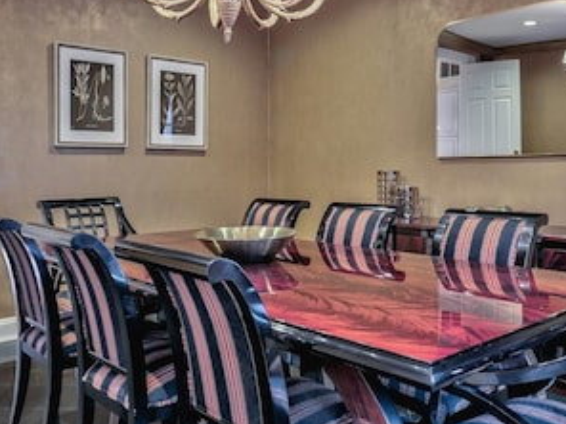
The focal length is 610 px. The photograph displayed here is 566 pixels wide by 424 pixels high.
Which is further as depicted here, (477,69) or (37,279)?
(477,69)

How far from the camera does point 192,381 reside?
5.25ft

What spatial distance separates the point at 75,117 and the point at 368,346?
3427 millimetres

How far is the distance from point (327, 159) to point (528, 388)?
277 centimetres

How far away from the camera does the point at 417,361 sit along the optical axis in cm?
120

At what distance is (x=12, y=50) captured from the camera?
391 cm

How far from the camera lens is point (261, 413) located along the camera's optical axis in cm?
137

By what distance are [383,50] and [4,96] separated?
2.60 meters

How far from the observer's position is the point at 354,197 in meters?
4.62

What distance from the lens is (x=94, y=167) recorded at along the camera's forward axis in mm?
4308

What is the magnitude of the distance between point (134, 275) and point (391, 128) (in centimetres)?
271

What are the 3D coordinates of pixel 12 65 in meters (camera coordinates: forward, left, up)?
(3.92, 1.77, 0.96)

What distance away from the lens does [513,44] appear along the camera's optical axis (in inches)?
143

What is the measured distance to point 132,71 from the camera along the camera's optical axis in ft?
14.6

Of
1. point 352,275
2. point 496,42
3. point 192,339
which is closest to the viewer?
point 192,339

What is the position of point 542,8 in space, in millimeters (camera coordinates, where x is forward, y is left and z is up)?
(3479, -1487, 1172)

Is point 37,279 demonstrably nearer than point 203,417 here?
No

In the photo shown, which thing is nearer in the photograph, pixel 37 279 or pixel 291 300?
pixel 291 300

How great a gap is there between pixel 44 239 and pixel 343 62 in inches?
129

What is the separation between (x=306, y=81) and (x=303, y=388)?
11.6ft

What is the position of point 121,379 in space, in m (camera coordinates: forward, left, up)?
(1.92, 0.50, -0.52)

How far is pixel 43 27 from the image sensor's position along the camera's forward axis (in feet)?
13.2

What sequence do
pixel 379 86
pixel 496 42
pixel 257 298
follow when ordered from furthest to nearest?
pixel 379 86
pixel 496 42
pixel 257 298
